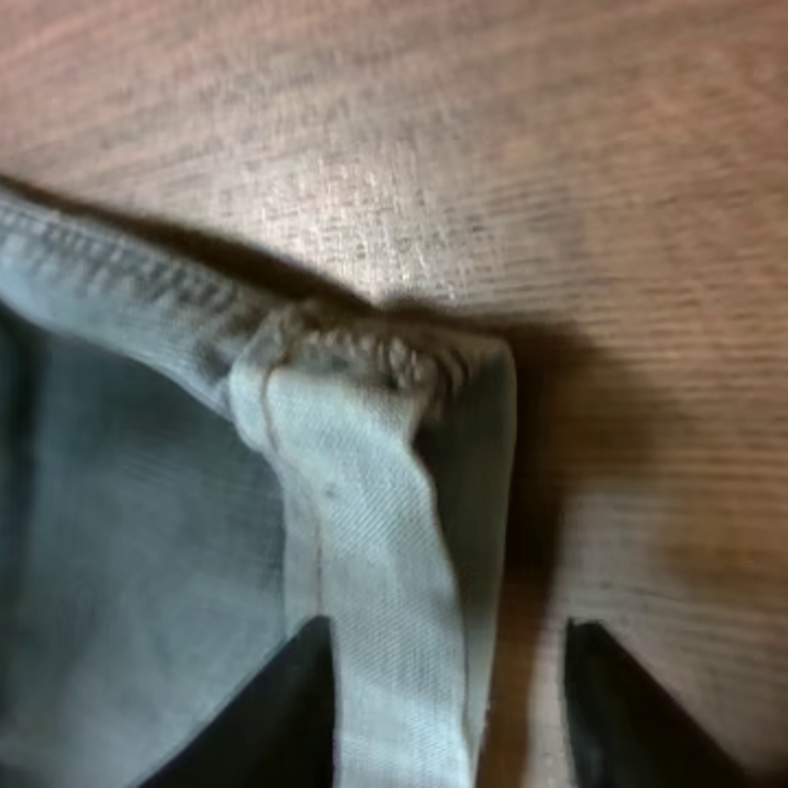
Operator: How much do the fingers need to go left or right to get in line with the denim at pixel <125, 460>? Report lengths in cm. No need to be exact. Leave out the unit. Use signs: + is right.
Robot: -7
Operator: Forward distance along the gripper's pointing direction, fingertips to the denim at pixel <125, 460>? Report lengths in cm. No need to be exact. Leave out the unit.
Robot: 6
